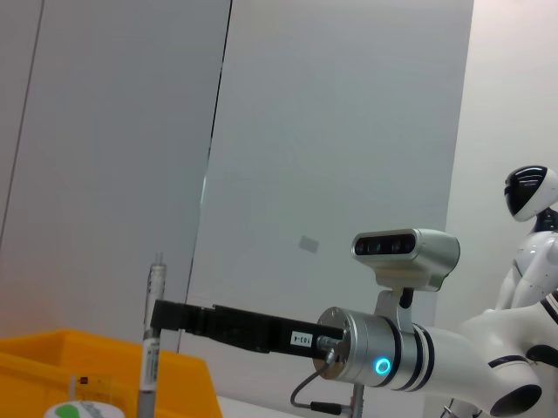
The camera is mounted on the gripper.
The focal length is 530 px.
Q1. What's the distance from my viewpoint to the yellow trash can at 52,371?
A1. around 18.5 in

